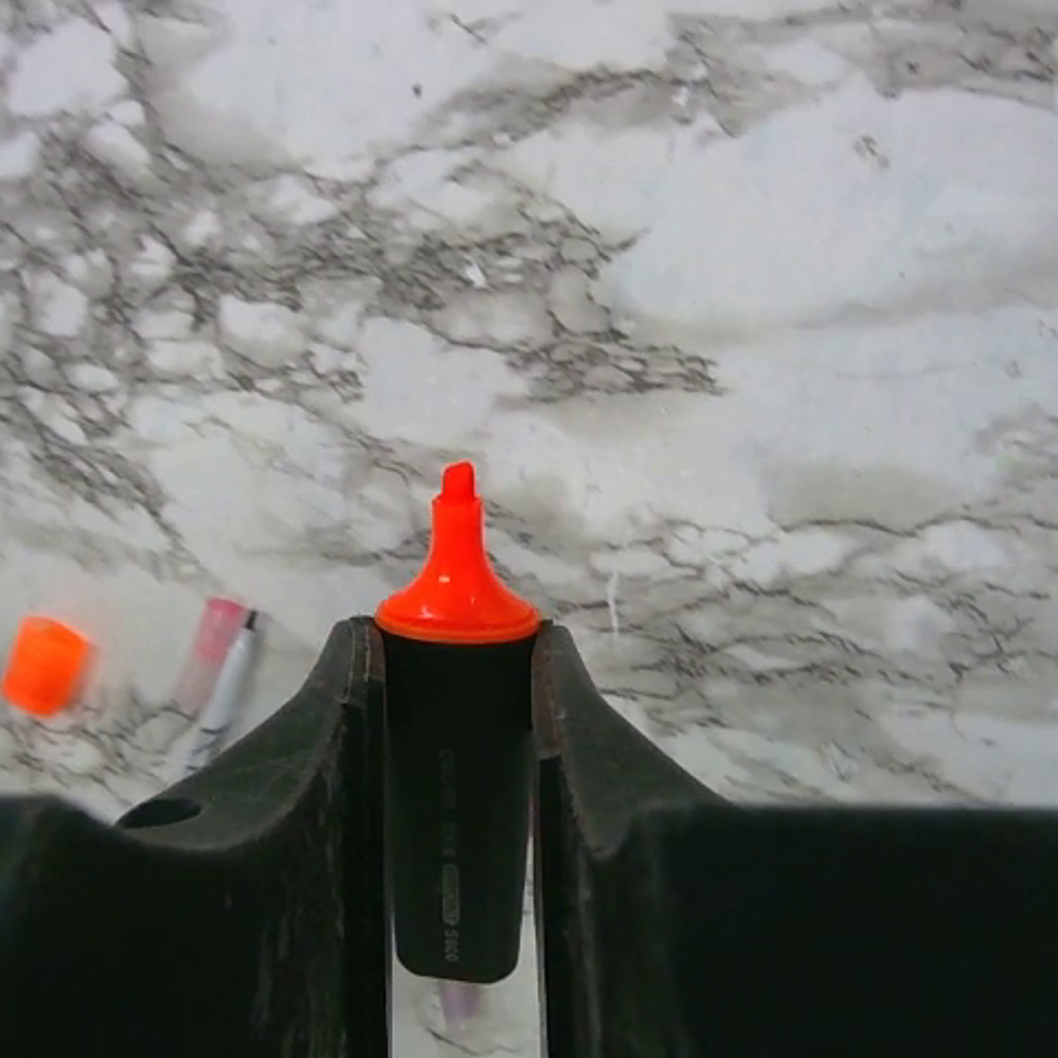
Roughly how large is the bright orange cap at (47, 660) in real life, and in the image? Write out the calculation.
Physical span ≈ 3.4 cm
Edges: (28, 712), (60, 625)
Span in pixels = √((60 − 28)² + (712 − 625)²) = 93 px
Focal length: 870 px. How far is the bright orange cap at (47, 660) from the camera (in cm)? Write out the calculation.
Depth = focal length × physical span ÷ span in pixels = 870 × 3.4 ÷ 93 = 31.8 cm
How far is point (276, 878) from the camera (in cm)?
6.5
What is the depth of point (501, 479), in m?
0.29
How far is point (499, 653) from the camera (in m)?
0.14
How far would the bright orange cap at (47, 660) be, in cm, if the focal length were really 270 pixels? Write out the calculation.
Depth = focal length × physical span ÷ span in pixels = 270 × 3.4 ÷ 93 = 9.9 cm
